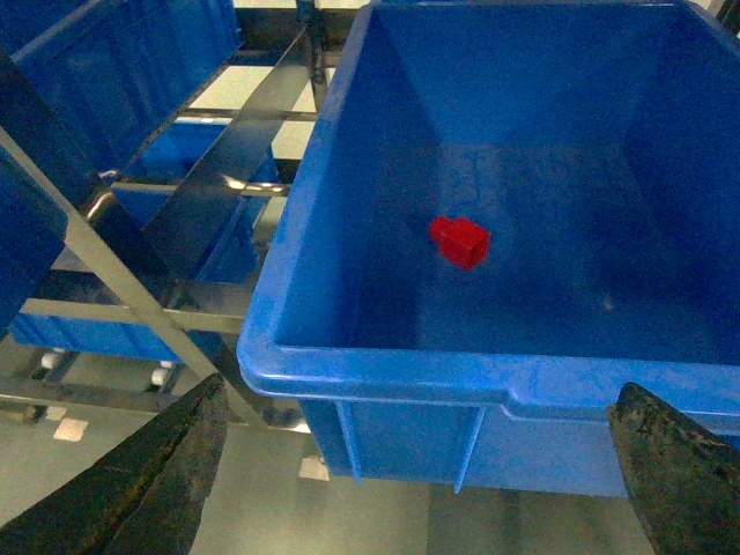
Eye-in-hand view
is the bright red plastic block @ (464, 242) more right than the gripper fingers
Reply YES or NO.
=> YES.
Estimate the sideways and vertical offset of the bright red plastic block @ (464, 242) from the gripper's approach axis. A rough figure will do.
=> 7 cm right and 12 cm down.
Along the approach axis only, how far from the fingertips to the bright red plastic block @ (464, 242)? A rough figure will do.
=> About 33 cm.
